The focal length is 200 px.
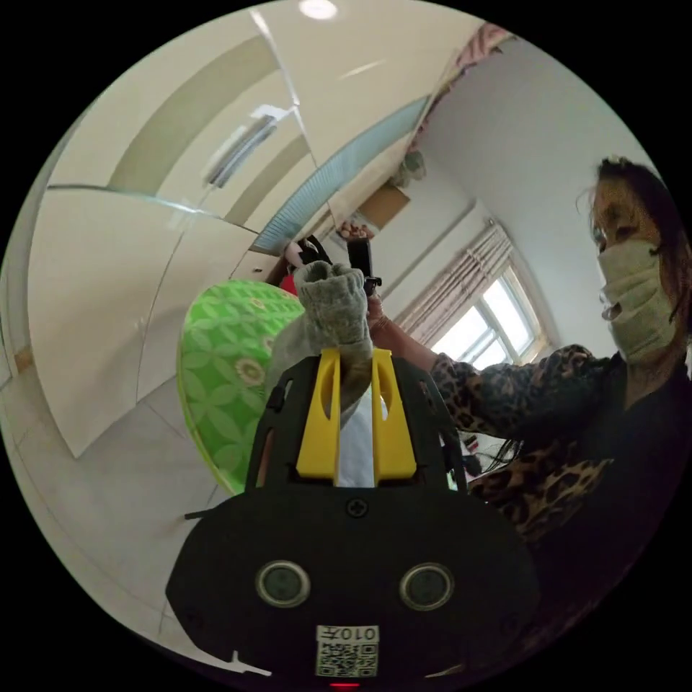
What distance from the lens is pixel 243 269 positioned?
115.8cm

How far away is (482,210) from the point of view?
2238 millimetres

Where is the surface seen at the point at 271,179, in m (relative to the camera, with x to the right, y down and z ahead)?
(-0.356, -0.798, 0.670)

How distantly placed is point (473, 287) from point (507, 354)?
1.824 meters

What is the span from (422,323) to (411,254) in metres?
1.040

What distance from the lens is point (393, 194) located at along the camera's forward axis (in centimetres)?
228.7

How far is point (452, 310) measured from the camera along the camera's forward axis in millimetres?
2711

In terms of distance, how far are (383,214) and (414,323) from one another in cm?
165.5

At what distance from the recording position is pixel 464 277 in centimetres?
252.5

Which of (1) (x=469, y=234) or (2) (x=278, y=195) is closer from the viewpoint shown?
(2) (x=278, y=195)

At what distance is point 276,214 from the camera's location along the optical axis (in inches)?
38.04

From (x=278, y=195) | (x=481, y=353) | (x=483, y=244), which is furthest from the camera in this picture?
(x=481, y=353)

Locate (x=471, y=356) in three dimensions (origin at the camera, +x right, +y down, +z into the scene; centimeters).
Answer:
(234.0, 2.8, 345.9)

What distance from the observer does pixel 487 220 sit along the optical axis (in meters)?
2.286

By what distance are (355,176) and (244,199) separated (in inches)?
46.93

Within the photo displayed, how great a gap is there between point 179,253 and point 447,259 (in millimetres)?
3098

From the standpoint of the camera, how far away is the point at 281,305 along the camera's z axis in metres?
0.870

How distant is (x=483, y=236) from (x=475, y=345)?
77.73 inches

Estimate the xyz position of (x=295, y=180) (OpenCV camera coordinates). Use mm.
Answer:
(-287, -932, 816)

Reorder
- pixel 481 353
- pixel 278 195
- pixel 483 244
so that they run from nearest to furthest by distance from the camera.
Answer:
pixel 278 195
pixel 483 244
pixel 481 353

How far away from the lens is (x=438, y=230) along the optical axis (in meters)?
2.503

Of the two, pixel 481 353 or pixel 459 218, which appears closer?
pixel 459 218

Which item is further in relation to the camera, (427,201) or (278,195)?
(427,201)
